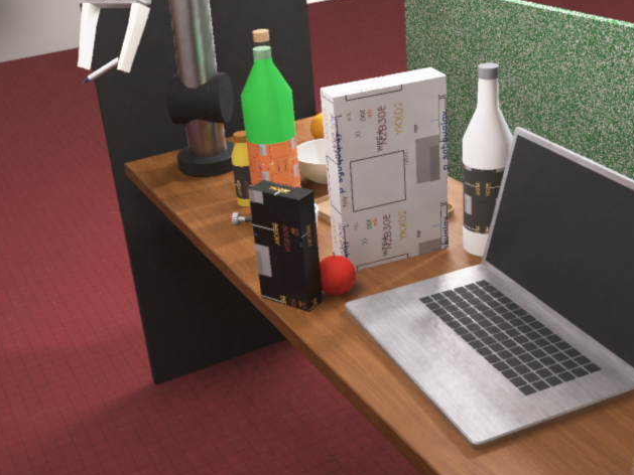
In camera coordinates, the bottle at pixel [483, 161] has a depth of 1.33 meters.
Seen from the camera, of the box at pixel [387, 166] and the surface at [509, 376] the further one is the box at pixel [387, 166].
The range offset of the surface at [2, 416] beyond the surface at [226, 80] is 0.40 meters.
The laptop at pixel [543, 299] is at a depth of 1.22 meters.
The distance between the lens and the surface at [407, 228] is 1.39 meters.
